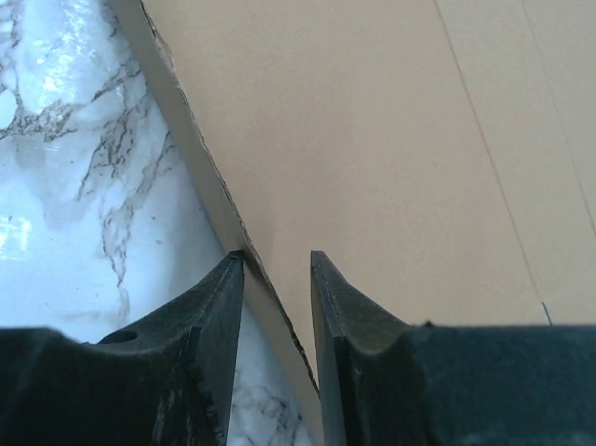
Operator: How much farther forward along the gripper's axis is the cardboard at x=404, y=118 than the fingertips?
Robot: 107 millimeters.
Operator: Give the lateral move that would center the gripper on the cardboard at x=404, y=118.
Robot: 70 millimeters right.
